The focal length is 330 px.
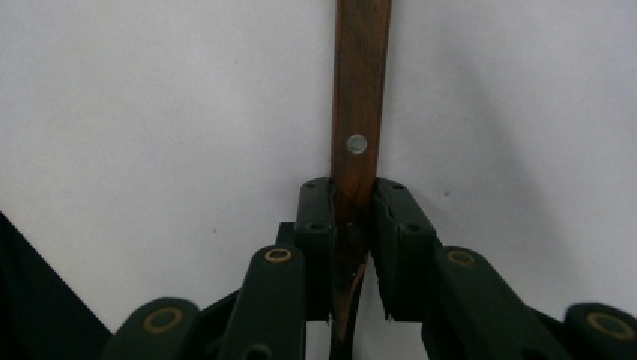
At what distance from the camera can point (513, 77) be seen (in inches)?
4.02

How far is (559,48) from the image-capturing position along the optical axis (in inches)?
3.98

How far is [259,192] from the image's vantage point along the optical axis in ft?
0.346

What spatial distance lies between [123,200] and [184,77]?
0.145 ft

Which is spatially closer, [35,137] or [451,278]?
[451,278]

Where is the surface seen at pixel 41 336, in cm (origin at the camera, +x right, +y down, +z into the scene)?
(-9.7, 5.5, 11.4)

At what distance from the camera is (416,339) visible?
0.114m

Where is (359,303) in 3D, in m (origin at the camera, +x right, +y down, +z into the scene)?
(0.012, 0.036, 0.095)

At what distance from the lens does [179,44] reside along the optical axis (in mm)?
99

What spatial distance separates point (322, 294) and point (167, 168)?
0.213 ft

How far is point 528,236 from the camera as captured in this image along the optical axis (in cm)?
11.0

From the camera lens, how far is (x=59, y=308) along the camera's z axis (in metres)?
0.111

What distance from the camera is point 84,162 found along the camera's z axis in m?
0.103

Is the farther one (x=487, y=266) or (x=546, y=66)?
(x=546, y=66)

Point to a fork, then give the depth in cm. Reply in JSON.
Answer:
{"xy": [361, 113], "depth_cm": 8.1}

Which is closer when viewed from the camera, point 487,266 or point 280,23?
point 487,266

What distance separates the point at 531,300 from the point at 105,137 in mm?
152

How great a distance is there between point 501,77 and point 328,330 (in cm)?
9.4
